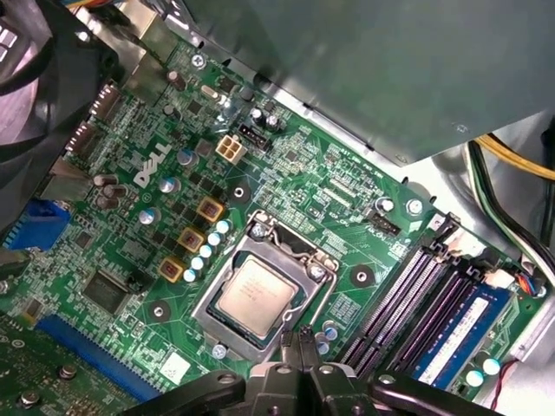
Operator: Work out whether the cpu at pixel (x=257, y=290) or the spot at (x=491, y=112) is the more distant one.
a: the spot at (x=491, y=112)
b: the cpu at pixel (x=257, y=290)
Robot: b
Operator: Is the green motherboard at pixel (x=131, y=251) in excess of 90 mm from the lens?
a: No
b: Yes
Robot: b
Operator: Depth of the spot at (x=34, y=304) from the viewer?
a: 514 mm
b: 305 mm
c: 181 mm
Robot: c
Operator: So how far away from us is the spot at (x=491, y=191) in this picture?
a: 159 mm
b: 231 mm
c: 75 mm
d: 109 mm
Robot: a
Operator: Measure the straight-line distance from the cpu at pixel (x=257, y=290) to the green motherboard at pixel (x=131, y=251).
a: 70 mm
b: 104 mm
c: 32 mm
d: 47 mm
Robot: a
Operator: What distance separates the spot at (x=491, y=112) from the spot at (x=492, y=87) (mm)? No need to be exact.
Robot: 11 mm
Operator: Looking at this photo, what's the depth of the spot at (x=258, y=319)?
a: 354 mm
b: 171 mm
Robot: b
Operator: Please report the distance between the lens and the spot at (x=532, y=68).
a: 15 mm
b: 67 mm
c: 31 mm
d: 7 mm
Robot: b
